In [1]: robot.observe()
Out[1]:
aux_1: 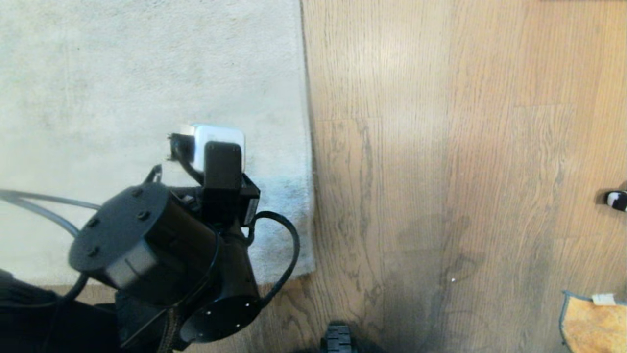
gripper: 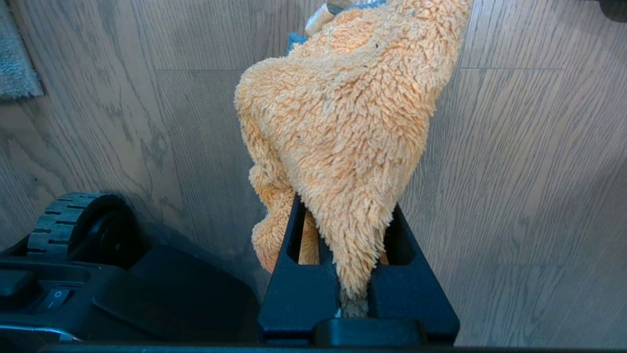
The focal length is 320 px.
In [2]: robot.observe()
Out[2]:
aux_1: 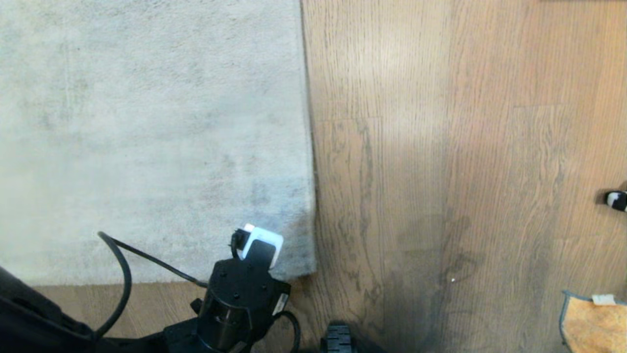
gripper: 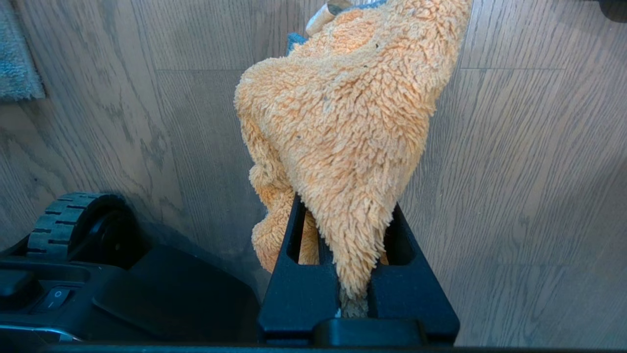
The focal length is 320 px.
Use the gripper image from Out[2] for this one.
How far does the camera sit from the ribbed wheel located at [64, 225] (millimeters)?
388 millimeters
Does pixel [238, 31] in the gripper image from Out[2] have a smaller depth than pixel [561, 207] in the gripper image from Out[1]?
yes
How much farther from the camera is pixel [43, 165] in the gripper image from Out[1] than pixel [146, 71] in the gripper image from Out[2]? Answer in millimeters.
68 millimeters
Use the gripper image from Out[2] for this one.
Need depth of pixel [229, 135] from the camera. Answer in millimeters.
438 millimeters
